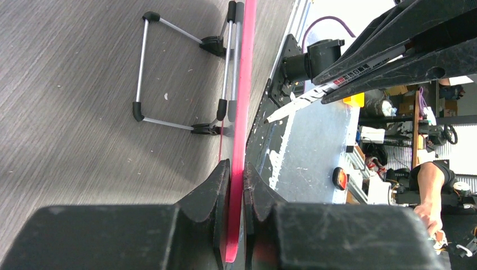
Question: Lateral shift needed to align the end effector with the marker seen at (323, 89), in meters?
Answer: Close to 0.072 m right.

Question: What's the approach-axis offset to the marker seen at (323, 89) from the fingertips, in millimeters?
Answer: 73 mm or so.

